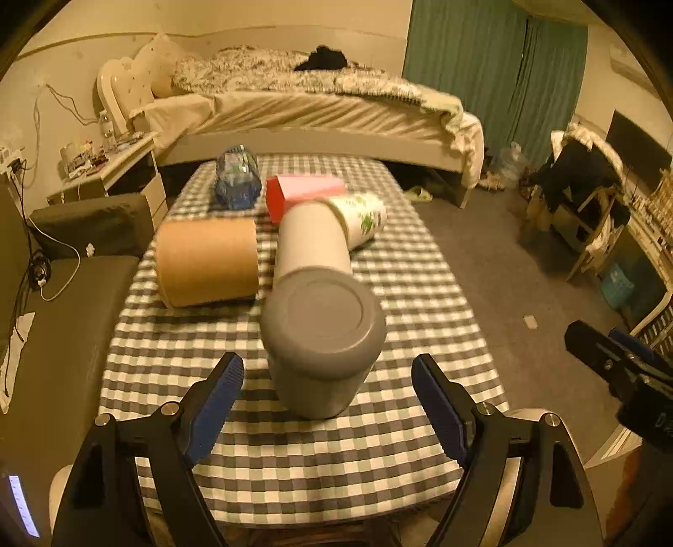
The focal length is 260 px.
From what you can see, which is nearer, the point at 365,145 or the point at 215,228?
the point at 215,228

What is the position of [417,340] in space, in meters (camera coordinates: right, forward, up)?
(0.087, 0.236, -0.050)

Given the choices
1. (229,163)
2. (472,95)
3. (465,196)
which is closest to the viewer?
(229,163)

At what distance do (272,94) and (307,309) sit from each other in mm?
1245

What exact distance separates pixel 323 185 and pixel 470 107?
3148 mm

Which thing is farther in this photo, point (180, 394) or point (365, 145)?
point (365, 145)

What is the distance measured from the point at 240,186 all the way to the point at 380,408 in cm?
31.5

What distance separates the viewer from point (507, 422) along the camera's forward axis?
0.197 ft

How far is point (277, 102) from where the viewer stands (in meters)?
0.96

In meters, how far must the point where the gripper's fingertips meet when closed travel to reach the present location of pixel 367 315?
0.03

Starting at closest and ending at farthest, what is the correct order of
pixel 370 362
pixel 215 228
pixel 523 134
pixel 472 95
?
pixel 370 362 < pixel 215 228 < pixel 472 95 < pixel 523 134

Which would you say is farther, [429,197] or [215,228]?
[429,197]

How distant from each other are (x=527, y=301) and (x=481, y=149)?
2.900ft

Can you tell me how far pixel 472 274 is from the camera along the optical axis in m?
1.06

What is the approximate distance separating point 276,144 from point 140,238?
2.698 ft

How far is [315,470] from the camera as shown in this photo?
0.15m

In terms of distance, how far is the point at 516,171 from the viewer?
5.926ft

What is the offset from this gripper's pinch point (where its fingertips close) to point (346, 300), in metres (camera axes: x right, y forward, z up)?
(0.010, 0.004, 0.028)

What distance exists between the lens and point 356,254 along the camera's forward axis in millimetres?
305

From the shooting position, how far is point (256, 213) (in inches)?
13.63

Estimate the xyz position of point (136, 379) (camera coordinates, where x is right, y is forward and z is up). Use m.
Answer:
(-0.172, 0.177, -0.082)

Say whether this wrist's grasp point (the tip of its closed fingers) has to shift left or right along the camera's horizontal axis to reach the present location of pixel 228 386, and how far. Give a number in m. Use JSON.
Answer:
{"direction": "left", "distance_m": 0.039}

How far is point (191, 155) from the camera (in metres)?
1.06

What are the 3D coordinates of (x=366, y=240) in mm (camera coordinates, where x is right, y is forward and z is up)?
(46, 298, 56)

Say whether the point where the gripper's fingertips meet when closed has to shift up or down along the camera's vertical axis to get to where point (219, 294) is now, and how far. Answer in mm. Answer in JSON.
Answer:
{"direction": "up", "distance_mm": 29}

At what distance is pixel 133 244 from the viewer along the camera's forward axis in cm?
55.1

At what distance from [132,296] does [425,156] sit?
4.627ft
